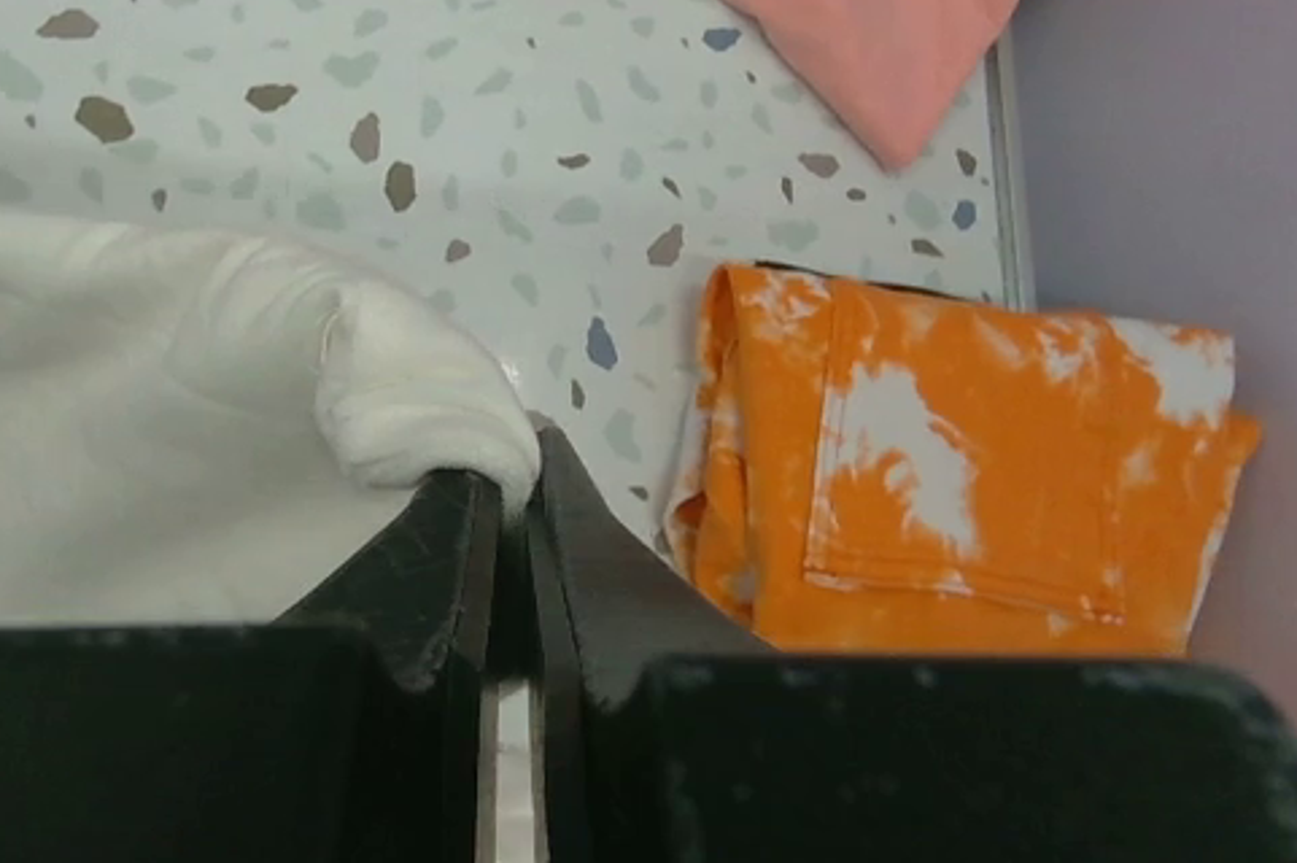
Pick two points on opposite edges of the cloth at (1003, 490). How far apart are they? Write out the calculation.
Actual span ≈ 22.6 cm
Opposite edges: (683, 444), (1225, 522)
Apparent span = √((1225 − 683)² + (522 − 444)²) = 548 px
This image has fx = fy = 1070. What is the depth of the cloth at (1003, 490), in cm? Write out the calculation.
Depth = focal length × actual span ÷ apparent span = 1070 × 22.6 ÷ 548 = 44.1 cm
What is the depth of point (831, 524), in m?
0.395
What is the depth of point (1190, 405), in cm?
43.2
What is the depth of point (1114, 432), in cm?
42.9
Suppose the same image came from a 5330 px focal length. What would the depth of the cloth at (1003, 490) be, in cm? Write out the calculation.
Depth = focal length × actual span ÷ apparent span = 5330 × 22.6 ÷ 548 = 219.8 cm
